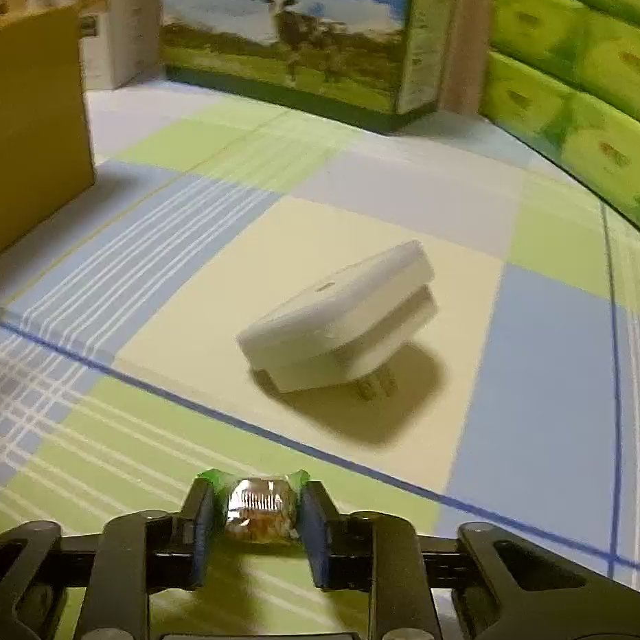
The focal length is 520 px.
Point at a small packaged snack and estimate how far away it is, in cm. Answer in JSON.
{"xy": [256, 507], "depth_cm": 13.0}
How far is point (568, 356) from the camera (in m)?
0.224
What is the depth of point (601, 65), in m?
0.295
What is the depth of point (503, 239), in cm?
29.4
